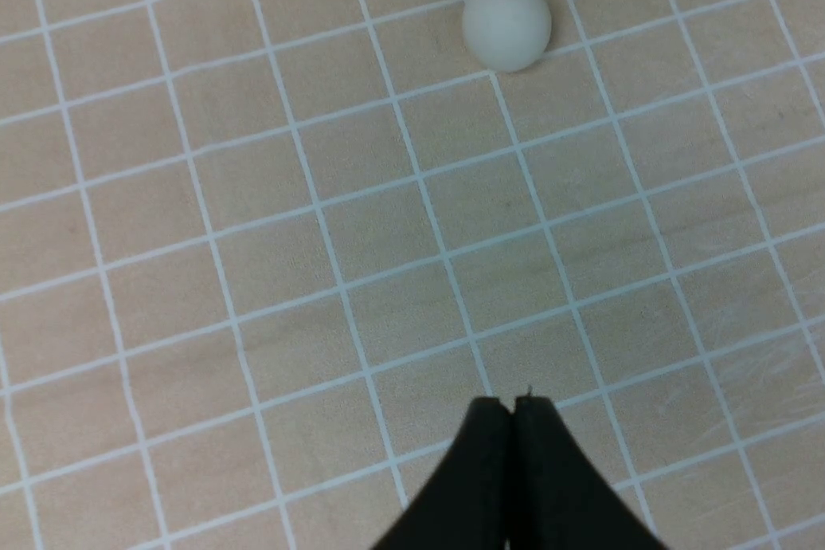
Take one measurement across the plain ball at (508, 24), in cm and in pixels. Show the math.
True size ≈ 3.9 cm
Edges: (463, 24), (551, 24)
Size in the image = 551 - 463 = 88 px
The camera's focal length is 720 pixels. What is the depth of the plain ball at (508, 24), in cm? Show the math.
Distance from the camera = focal length × true size / size in the image = 720 × 3.9 / 88 = 31.9 cm
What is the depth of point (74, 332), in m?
0.31
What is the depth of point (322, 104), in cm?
33.2
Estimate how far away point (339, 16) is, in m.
0.34
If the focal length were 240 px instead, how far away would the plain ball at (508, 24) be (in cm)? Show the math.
Distance from the camera = focal length × true size / size in the image = 240 × 3.9 / 88 = 10.6 cm
